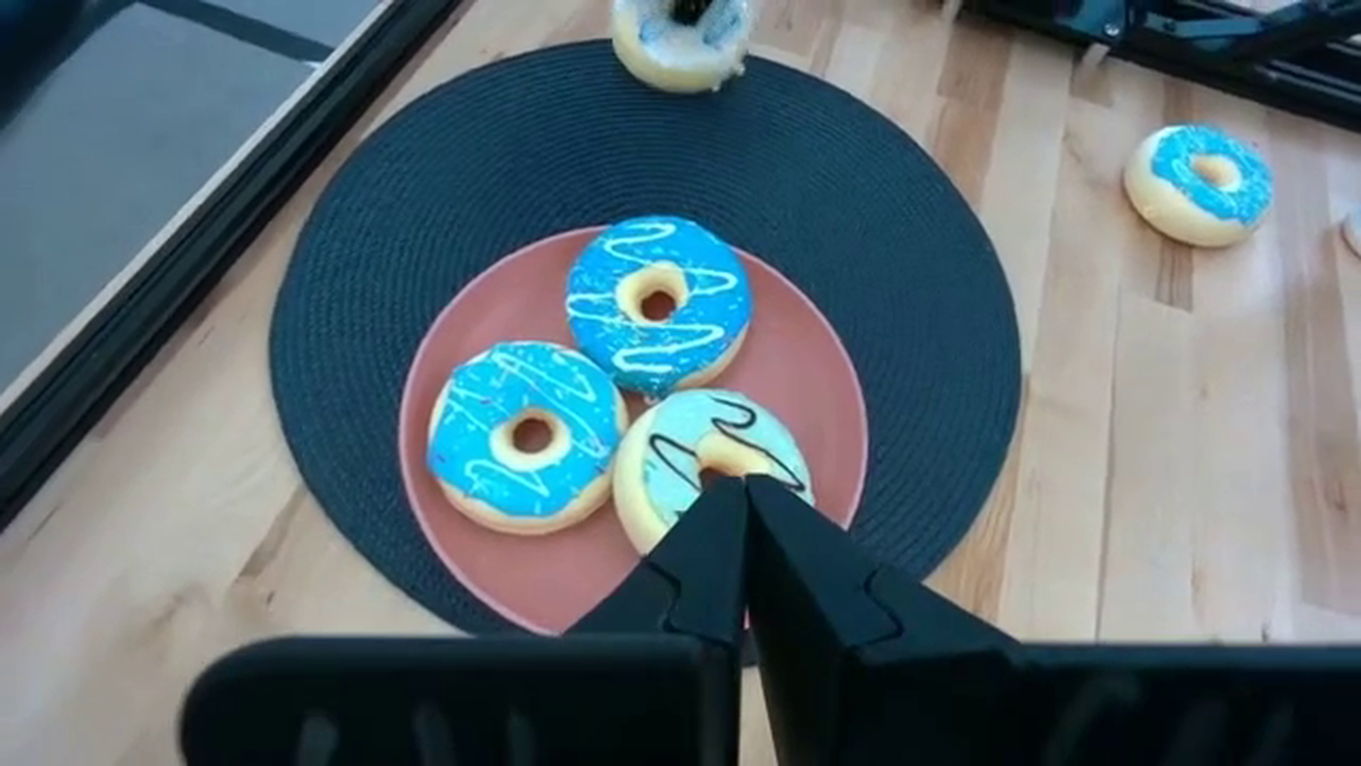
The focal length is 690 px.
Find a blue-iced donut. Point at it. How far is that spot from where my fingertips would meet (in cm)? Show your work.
Where the fingertips would meet: pixel (749, 510), depth ≈ 11.0 cm
Blue-iced donut: pixel (653, 256), depth ≈ 32.0 cm
Forward = object depth - fingertip depth = 32.0 - 11.0 = 21.0 cm
Right of the fingertips ≈ -2.5 cm
Down from the fingertips ≈ -8.1 cm
Total distance = √(forward² + right² + down²) = √(21.0² + (-2.5)² + (-8.1)²) = 22.6 cm
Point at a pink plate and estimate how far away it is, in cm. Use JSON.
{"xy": [541, 577], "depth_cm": 26.8}
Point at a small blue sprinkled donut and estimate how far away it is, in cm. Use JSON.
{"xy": [1198, 177], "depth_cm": 40.5}
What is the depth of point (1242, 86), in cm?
48.8
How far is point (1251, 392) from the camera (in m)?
0.374
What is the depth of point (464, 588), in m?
0.287
